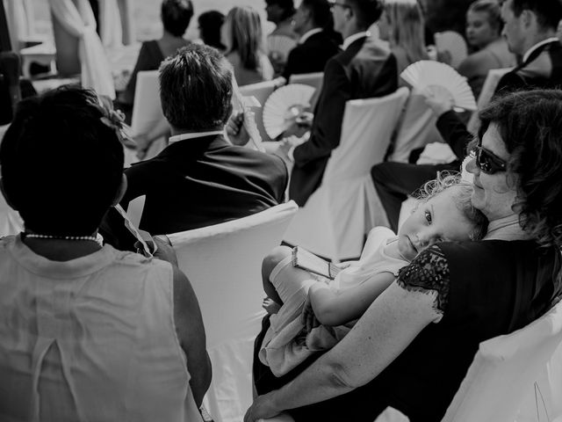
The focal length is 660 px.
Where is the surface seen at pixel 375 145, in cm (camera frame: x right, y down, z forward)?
(57, -39, 397)

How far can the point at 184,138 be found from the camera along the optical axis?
7.48 feet

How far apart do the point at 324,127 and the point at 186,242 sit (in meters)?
2.08

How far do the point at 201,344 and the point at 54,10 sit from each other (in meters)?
5.68

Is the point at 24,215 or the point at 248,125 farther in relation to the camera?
the point at 248,125

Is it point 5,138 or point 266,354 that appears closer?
point 5,138

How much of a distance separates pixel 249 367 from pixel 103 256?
117 cm

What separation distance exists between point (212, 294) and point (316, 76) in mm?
2736

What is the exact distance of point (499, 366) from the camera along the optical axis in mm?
1374

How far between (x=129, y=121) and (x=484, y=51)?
2.83m

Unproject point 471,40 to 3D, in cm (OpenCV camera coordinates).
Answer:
(158, -142, 548)

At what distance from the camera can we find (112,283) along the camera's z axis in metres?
1.27

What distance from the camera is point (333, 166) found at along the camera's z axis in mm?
3998

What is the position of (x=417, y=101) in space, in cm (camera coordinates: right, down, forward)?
(84, -67, 404)

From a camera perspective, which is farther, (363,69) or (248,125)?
(363,69)

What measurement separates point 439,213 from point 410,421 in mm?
501

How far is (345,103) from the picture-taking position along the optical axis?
374 cm

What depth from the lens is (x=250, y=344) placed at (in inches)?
92.5

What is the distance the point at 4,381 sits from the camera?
126 centimetres

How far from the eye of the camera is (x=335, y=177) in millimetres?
4031

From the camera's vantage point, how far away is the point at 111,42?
814 cm

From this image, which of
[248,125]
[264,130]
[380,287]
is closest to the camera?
[380,287]

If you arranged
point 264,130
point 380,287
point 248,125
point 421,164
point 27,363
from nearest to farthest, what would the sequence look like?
point 27,363 < point 380,287 < point 248,125 < point 421,164 < point 264,130
